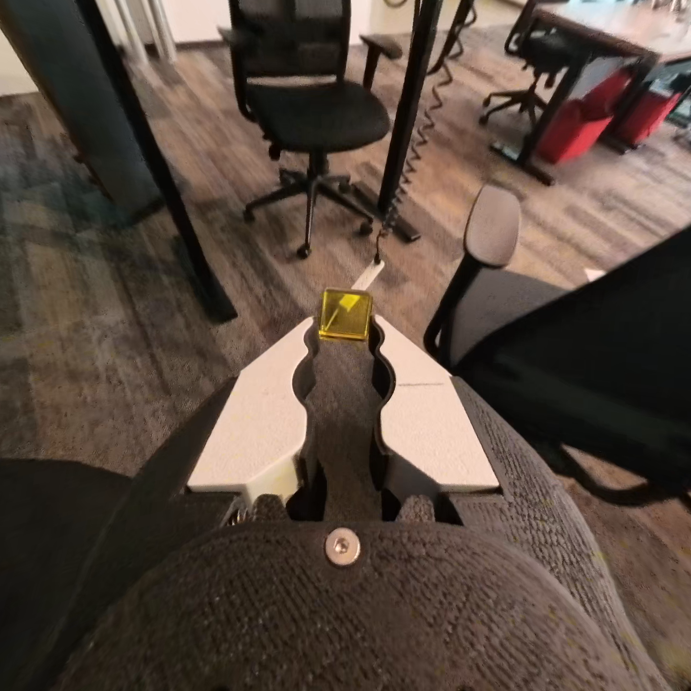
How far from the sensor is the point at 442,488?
0.063 meters

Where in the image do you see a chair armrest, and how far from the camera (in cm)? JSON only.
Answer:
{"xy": [492, 228], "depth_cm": 53.4}

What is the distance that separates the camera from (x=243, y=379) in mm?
94

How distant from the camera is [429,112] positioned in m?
2.451

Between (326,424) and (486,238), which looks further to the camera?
(326,424)

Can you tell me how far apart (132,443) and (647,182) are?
3553 mm

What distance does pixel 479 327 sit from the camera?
721mm

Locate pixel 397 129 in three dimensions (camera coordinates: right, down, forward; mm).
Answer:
(237, -977, 1312)

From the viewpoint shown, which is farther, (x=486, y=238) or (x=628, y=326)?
(x=486, y=238)

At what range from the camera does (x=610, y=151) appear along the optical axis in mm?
2385

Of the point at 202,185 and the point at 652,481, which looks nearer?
the point at 652,481

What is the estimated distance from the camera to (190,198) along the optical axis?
157.5 cm

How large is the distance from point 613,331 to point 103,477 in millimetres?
561

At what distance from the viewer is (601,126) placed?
208.9cm

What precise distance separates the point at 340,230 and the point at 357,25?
10.361 ft

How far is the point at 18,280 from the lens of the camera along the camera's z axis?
3.946 feet

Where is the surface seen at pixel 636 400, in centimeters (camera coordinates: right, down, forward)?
(43.8, 8.3, 43.7)

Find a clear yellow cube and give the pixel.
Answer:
(346, 316)

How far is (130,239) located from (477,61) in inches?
161.04
